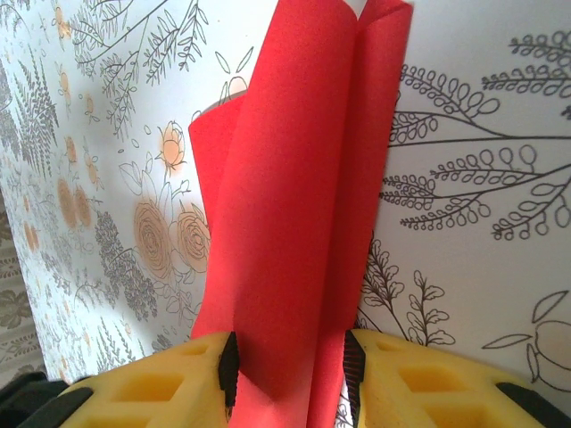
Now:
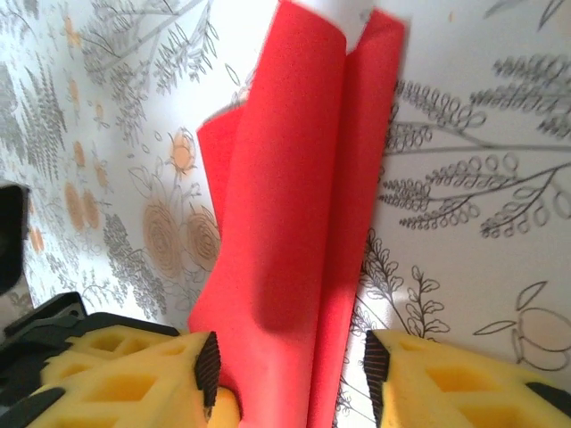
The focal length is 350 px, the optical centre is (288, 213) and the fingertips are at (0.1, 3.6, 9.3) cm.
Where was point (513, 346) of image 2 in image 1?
[528, 363]
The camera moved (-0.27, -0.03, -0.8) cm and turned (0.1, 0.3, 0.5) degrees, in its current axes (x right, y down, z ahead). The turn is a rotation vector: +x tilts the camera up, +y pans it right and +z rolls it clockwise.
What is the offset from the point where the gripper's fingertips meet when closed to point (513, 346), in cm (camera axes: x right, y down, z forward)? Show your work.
Same point in image 1: (528, 363)
Lens distortion: small
Corrected for the turn = (528, 363) rotated by (-0.1, -0.3, -0.5) degrees = (527, 361)
Disparity in y = 361 − 346 = 15 px
Pixels from centre = 361 − 213 = 148 px
Depth = (focal length × move down − pixels from centre × move ahead) ÷ disparity = (350 × (-0.03) − 148 × (-0.8)) ÷ 15 = (-10.5 − (-118.4)) ÷ 15 = 107.9 ÷ 15 = 7.2 cm
Right of the camera = (x − centre x) × depth ÷ focal length = (513 − 288) × 7.2 ÷ 350 = 4.6 cm
Down from the camera = (y − centre y) × depth ÷ focal length = (346 − 213) × 7.2 ÷ 350 = 2.7 cm
Offset = (right, down, depth) − fingertips = (4.6, 2.7, 7.2) − (0.1, 3.6, 9.3) = (4.5, -0.9, -2.1) cm
Is that point where the fingertips would close? maybe
